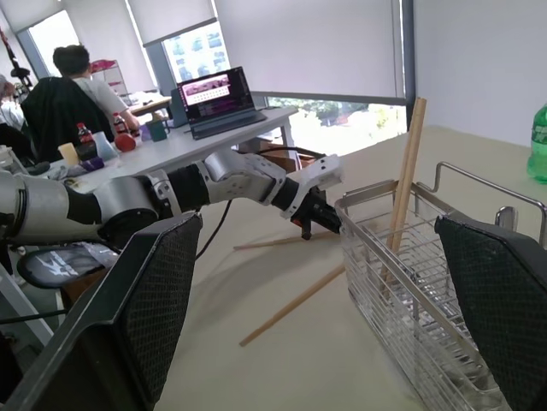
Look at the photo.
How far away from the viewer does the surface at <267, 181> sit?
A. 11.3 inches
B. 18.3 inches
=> B. 18.3 inches
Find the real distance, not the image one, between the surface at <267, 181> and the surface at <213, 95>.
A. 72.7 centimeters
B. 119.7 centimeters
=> B. 119.7 centimeters
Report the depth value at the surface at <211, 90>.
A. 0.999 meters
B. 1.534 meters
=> B. 1.534 meters
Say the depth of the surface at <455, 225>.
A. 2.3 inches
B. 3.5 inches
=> B. 3.5 inches
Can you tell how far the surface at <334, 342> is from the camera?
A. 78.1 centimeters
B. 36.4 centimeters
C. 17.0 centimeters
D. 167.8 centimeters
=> B. 36.4 centimeters
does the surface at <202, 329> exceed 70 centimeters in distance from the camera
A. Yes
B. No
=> B. No
